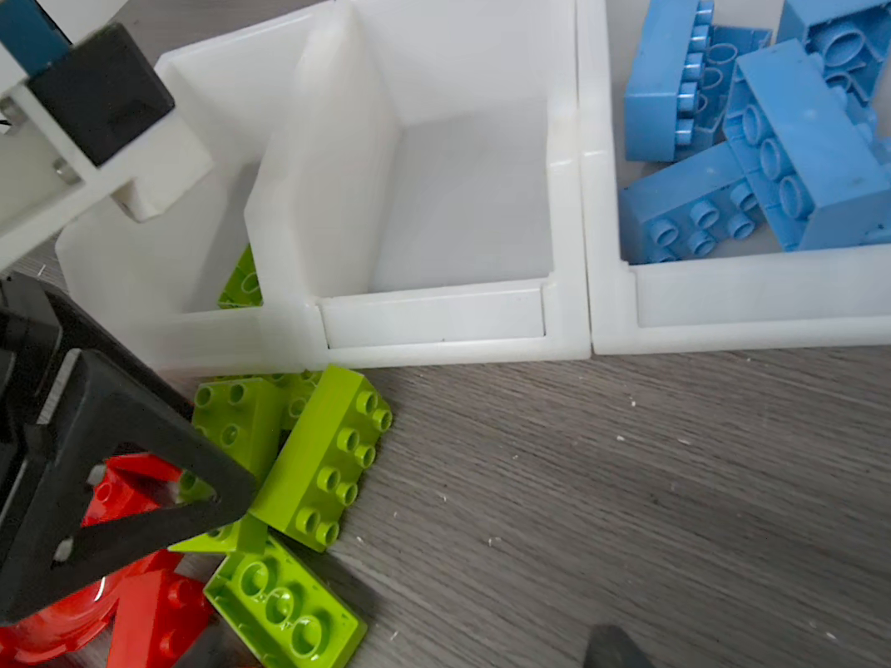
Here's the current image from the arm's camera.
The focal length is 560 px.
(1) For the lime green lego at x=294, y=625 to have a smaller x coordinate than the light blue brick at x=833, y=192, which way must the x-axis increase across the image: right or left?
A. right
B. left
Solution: A.
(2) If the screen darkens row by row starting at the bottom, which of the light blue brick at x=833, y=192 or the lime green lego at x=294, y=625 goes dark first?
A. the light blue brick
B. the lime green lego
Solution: B.
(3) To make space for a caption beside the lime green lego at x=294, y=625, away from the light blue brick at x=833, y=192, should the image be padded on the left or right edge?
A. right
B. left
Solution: B.
